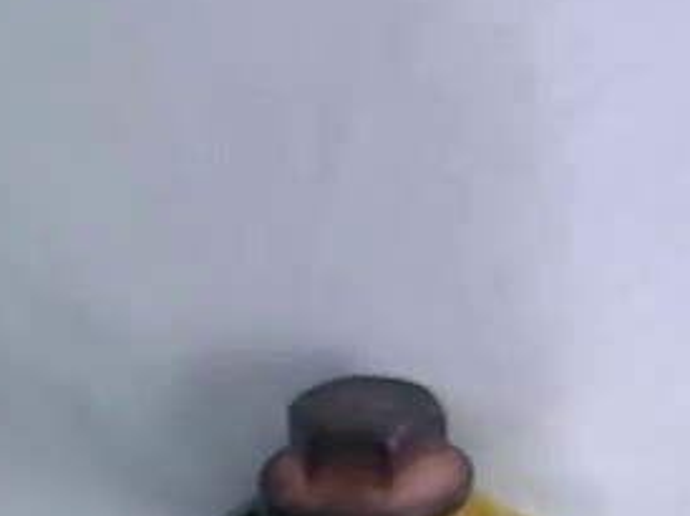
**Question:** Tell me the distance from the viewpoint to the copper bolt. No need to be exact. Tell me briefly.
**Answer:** About 4 inches.

